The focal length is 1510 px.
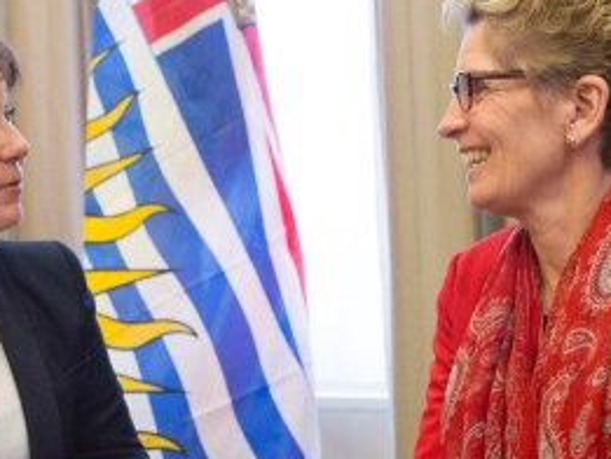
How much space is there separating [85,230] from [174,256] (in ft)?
0.63

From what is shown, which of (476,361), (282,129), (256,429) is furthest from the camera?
(282,129)

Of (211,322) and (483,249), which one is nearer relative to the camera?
(483,249)

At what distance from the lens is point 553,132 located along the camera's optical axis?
1.88 meters

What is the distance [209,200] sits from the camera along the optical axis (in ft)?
9.78

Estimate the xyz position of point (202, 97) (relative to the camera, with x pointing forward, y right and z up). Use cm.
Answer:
(300, -20, 26)

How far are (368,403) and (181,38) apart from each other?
0.92 m

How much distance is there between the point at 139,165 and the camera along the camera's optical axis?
118 inches

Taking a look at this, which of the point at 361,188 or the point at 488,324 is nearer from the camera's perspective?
the point at 488,324

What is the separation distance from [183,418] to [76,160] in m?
0.88

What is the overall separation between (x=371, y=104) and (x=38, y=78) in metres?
0.80

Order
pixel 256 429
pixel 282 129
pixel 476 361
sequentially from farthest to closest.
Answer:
pixel 282 129, pixel 256 429, pixel 476 361

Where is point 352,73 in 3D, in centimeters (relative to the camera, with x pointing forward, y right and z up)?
(344, 11, 35)

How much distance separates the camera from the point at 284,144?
3484 millimetres

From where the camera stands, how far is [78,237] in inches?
140

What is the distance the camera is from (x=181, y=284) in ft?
9.71

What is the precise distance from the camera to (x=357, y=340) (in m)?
3.39

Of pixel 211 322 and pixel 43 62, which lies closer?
pixel 211 322

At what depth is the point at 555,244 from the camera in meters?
1.90

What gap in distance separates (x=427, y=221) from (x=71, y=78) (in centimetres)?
104

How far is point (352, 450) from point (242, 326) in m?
0.57

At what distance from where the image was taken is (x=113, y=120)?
3020 millimetres

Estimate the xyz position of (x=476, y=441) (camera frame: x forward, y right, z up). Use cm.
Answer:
(183, 21, -26)
